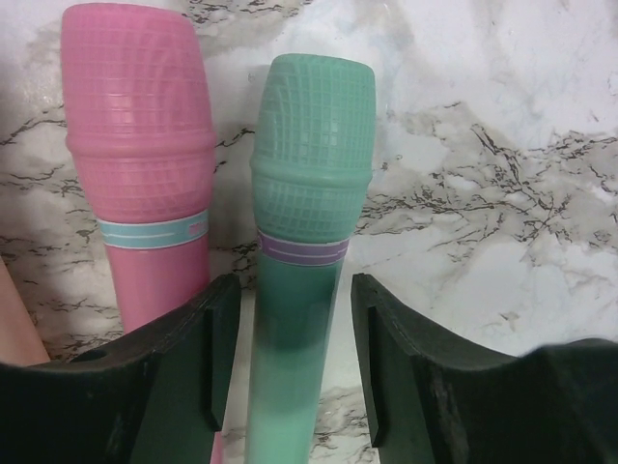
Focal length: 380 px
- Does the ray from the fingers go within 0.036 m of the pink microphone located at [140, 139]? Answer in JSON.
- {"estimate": false}
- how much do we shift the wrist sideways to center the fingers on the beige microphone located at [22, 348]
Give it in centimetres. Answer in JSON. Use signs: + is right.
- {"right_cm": -9.8}
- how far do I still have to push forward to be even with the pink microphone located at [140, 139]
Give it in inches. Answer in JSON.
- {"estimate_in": 0.3}
